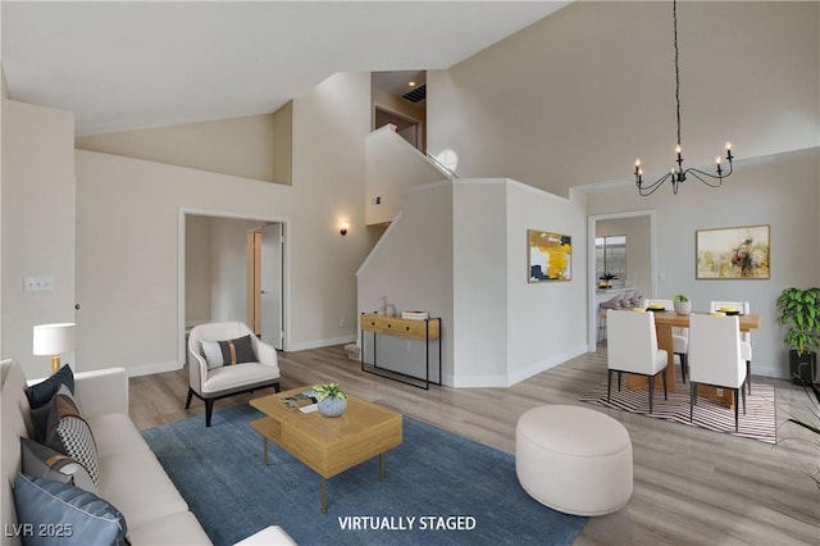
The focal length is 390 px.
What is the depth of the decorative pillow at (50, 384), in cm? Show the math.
Endpoints: (26, 396), (74, 377)
Actual span ≈ 25.2 cm
Span in pixels = √((74 − 26)² + (396 − 377)²) = 52 px
Depth = focal length × actual span / span in pixels = 390 × 25.2 / 52 = 189.0 cm
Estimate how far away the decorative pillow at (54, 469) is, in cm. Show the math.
Endpoints: (20, 455), (96, 485)
Actual span ≈ 27.8 cm
Span in pixels = √((96 − 20)² + (485 − 455)²) = 82 px
Depth = focal length × actual span / span in pixels = 390 × 27.8 / 82 = 132.2 cm
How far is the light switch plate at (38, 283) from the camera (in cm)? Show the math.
Endpoints: (23, 284), (53, 284)
Actual span ≈ 24.4 cm
Span in pixels = 53 − 23 = 30 px
Depth = focal length × actual span / span in pixels = 390 × 24.4 / 30 = 317.2 cm
